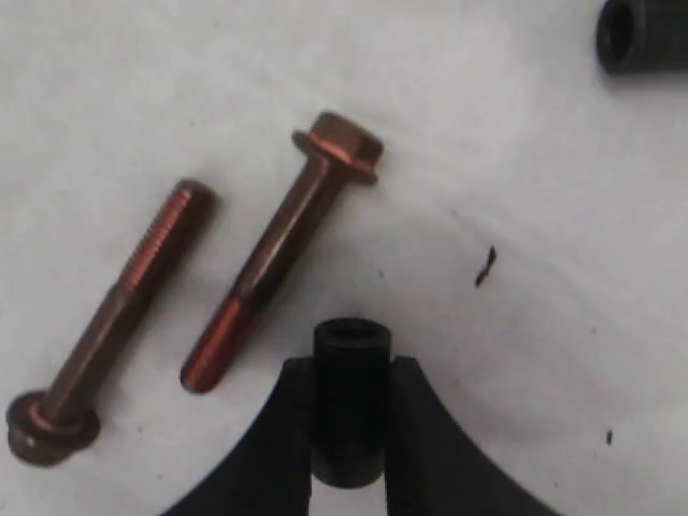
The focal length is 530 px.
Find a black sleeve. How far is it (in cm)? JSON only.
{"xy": [352, 401], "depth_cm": 10.7}
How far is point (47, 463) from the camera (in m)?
0.122
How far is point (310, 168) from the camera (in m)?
0.112
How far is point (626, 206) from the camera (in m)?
0.127
